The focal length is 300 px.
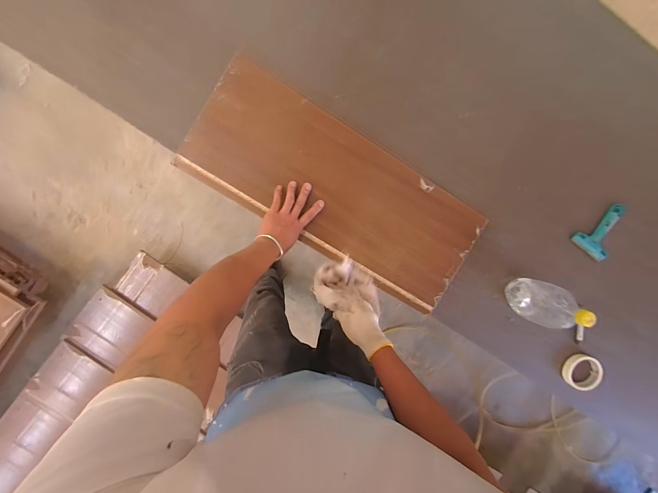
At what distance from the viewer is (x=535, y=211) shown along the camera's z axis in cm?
101.8

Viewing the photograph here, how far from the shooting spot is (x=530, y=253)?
1067 mm

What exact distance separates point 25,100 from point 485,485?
5.966 ft

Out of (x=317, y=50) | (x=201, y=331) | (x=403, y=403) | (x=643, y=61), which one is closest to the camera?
(x=201, y=331)

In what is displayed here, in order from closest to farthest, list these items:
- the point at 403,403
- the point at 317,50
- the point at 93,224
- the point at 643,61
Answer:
the point at 403,403 < the point at 317,50 < the point at 643,61 < the point at 93,224

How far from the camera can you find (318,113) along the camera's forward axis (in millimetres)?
661

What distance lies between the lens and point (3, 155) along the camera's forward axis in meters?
1.181

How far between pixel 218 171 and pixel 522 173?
1.007 meters

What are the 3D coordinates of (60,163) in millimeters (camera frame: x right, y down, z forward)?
(-1106, -344, 1220)

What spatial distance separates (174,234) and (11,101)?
805mm

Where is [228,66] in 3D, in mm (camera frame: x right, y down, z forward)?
(-217, -388, 639)

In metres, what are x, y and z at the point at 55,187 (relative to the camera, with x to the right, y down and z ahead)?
(-1.129, -0.242, 1.222)

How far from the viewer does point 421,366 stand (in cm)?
144.9

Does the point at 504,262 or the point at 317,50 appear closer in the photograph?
the point at 317,50

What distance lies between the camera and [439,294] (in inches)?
28.23

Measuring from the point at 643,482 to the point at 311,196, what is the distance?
2326 mm

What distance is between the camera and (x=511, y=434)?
144.9cm

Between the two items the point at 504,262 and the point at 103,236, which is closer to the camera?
the point at 504,262

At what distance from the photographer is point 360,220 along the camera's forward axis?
26.82 inches

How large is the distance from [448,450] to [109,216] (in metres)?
1.426

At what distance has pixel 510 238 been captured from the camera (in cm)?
113.4

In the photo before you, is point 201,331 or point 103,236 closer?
point 201,331

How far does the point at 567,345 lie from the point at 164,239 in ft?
4.754
